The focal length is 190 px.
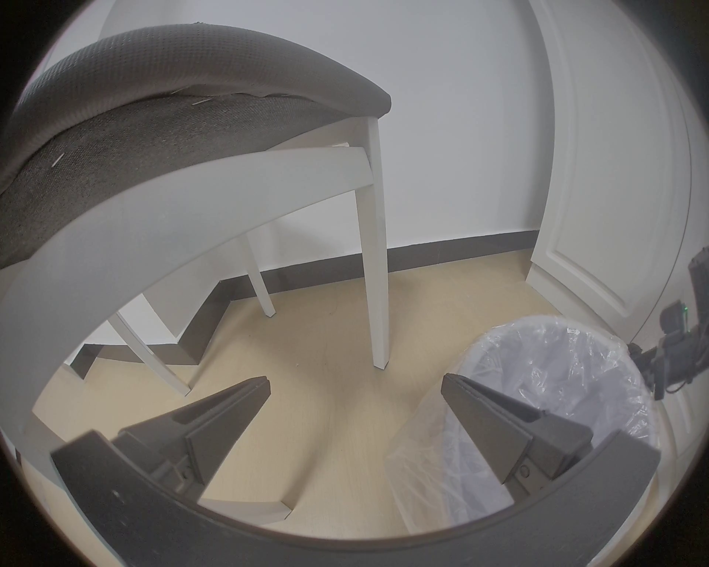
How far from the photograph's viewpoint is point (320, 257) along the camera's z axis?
23.69 inches

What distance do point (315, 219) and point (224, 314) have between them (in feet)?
1.458

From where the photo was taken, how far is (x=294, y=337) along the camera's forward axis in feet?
1.552

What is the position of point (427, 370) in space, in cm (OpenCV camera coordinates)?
(15.0, 18.0, 35.7)

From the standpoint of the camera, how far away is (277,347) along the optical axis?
45.0cm

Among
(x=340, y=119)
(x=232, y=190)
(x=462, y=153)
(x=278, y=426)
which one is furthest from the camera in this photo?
(x=462, y=153)

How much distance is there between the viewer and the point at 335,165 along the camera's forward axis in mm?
136

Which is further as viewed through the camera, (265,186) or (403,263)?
(403,263)

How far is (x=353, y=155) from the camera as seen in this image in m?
0.151

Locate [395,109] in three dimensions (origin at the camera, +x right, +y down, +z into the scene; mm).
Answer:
(106, -457, 387)

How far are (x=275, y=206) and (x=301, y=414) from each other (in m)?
0.361

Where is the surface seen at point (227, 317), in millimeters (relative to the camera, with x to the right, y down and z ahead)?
(-423, 114, 555)

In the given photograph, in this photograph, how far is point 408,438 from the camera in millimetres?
256

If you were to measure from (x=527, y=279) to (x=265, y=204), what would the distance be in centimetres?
78.0

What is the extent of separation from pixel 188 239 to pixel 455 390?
0.447 feet

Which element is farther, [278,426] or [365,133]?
[278,426]

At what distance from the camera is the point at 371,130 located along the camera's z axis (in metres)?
0.154

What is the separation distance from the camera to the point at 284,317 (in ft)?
1.756

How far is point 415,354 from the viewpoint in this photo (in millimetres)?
391

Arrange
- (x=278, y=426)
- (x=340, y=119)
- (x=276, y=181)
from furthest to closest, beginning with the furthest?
(x=278, y=426) > (x=340, y=119) > (x=276, y=181)

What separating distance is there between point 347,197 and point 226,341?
53.9cm

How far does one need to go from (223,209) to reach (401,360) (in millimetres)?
402

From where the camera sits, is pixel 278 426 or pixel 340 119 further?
pixel 278 426
